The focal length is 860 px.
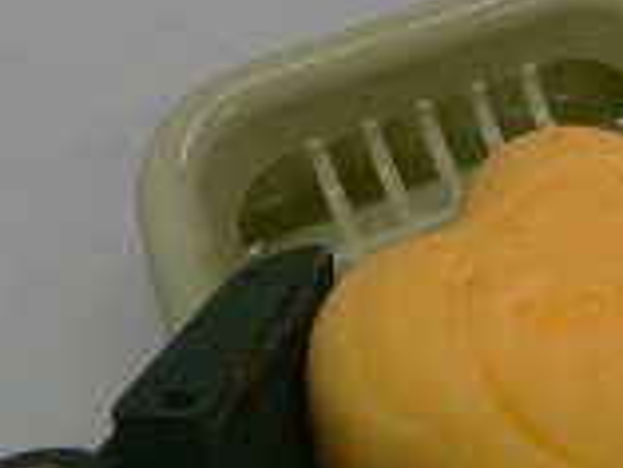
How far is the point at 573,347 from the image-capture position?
0.215 ft

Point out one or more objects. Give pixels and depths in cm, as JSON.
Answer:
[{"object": "soap dish", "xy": [275, 152], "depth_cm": 13.2}]

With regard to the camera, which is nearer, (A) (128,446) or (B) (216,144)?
(A) (128,446)

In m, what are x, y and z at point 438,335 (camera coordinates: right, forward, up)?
(0.010, 0.070, -0.008)

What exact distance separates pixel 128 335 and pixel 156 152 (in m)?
0.038

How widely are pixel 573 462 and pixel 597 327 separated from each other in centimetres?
1.1

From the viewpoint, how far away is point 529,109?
133 millimetres

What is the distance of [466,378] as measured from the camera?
0.067 metres

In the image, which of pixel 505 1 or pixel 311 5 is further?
pixel 311 5

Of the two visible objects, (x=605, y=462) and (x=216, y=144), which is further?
(x=216, y=144)

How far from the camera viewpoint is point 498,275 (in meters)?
0.072

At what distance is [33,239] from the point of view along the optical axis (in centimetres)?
16.1

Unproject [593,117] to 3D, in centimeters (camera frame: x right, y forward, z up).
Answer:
(4.5, 13.4, 1.9)

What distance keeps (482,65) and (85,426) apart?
8.3cm

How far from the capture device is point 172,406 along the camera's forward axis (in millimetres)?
71

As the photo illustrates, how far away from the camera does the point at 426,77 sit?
0.423 feet

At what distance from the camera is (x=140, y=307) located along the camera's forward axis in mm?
151
